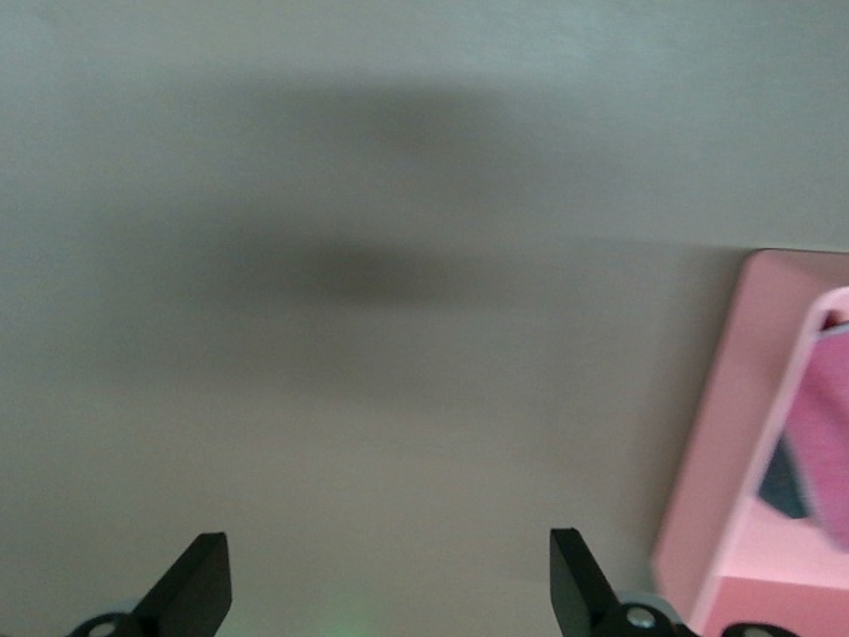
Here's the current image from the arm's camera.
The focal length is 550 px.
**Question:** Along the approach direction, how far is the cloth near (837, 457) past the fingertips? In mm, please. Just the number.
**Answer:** 198

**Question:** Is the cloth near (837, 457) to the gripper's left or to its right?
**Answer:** right

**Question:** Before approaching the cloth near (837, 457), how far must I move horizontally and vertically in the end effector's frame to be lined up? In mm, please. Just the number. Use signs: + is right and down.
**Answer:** [291, 43]

